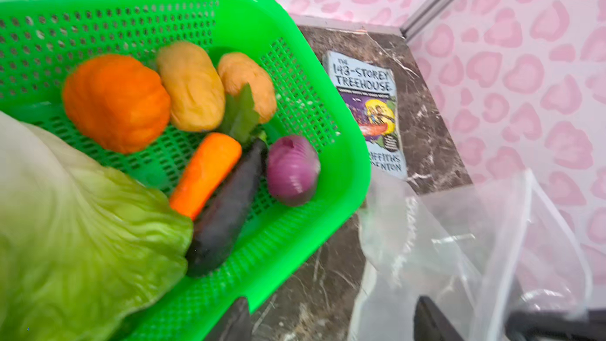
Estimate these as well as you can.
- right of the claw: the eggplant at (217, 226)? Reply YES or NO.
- NO
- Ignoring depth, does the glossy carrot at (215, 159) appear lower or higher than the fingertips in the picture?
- The glossy carrot at (215, 159) is higher in the picture.
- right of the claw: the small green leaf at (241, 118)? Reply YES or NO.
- NO
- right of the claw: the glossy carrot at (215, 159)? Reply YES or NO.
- NO
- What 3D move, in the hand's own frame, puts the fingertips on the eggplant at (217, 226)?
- The TCP reaches the eggplant at (217, 226) after a tool-frame translation of 4.0 in to the left, 3.8 in down and 5.9 in forward.
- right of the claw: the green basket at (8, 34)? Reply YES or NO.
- NO
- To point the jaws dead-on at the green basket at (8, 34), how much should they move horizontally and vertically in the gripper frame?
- To line the gripper up with the green basket at (8, 34) in its own frame, it should move 9.0 in to the left and 2.3 in up.
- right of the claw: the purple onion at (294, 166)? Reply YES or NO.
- NO
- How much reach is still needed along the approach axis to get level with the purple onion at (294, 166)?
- 8.2 in from the fingertips.
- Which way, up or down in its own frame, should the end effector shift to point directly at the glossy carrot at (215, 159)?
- For pointing at the glossy carrot at (215, 159), the required vertical shift in the gripper's frame is down.
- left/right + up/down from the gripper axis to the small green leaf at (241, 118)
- You'd move 3.7 in to the left and 1.2 in down.
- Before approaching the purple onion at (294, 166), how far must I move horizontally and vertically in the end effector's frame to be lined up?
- To center the purple onion at (294, 166) on the tool axis, the gripper moves 1.4 in to the left and 2.8 in down.
